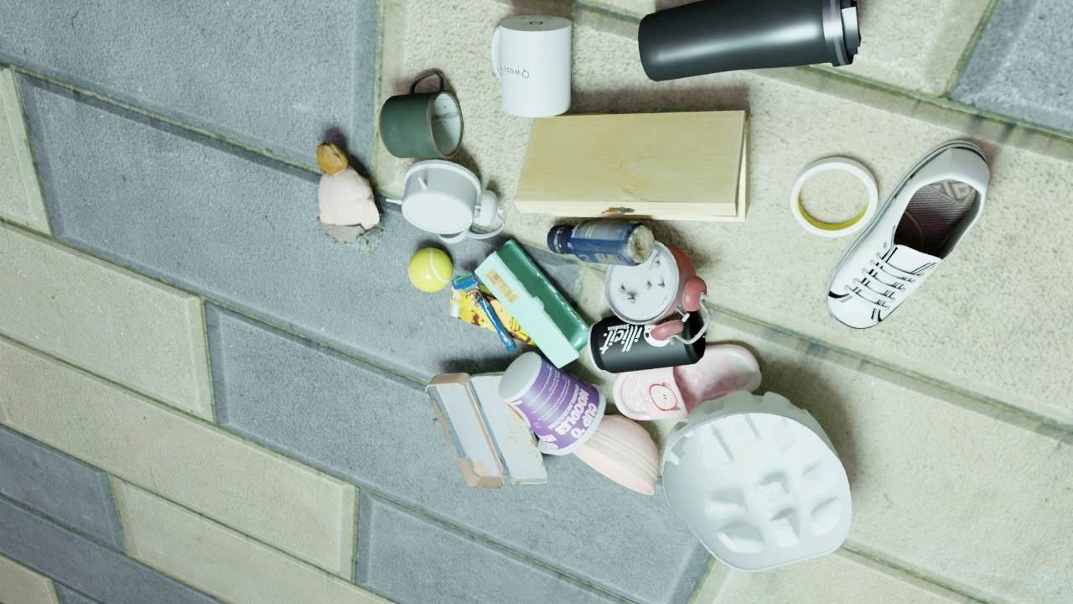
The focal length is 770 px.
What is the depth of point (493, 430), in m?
1.200
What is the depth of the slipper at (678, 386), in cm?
108.7
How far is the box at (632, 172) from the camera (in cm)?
90.5
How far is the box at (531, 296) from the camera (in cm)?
107.2
